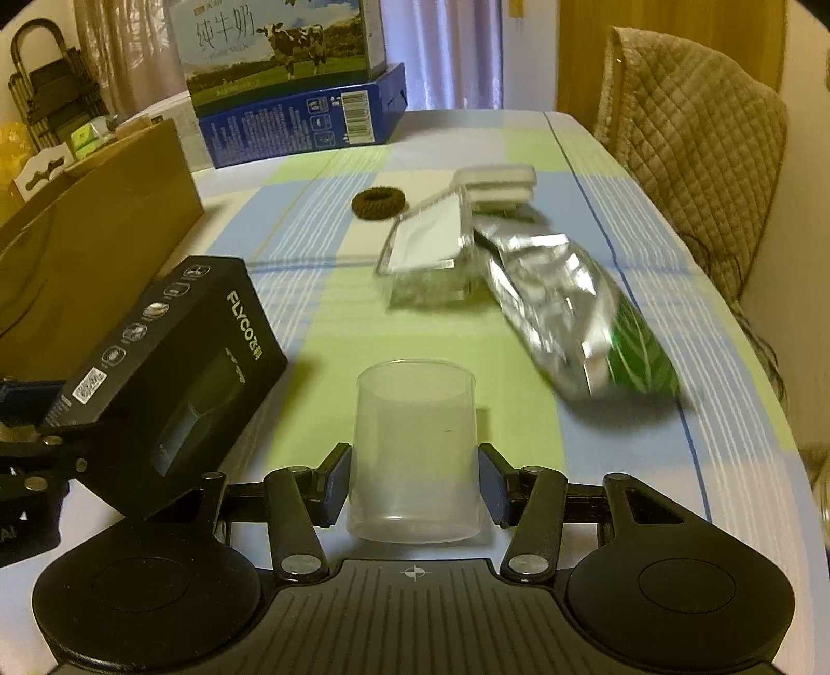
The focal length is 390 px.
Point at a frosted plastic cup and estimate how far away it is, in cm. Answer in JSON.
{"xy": [413, 488], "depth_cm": 11.9}
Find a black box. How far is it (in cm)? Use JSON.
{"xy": [156, 406], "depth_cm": 13.7}
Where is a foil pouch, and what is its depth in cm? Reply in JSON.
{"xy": [583, 334], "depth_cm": 18.0}
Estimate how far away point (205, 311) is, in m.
0.156
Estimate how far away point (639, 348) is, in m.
0.174
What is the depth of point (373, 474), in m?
0.123
